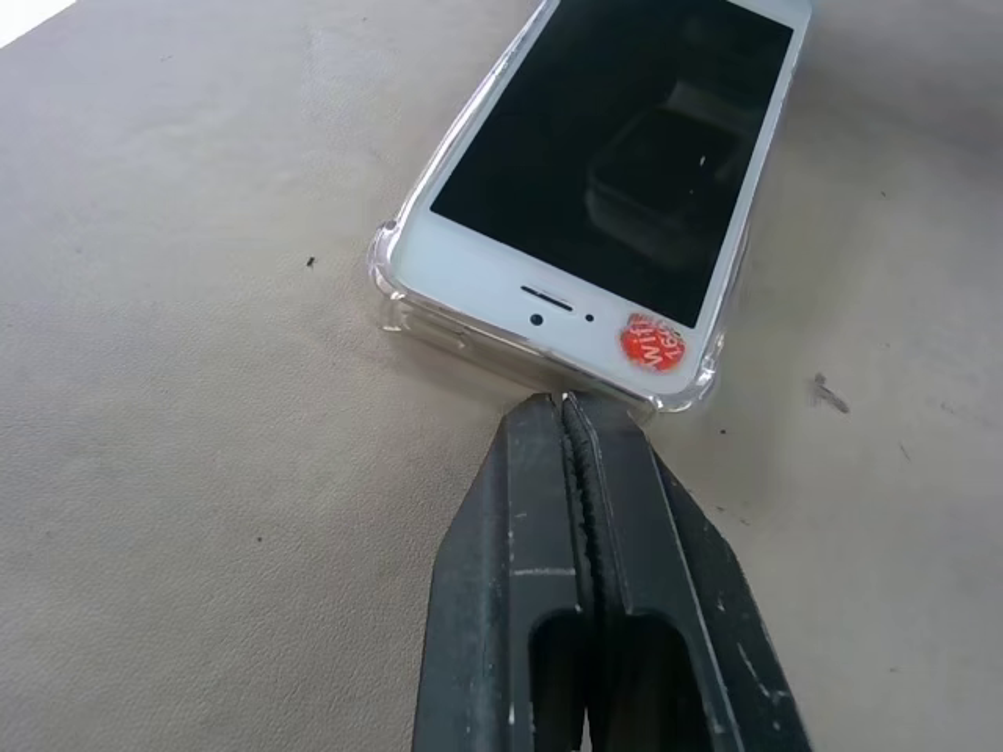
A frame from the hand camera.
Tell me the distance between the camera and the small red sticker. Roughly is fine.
4 inches

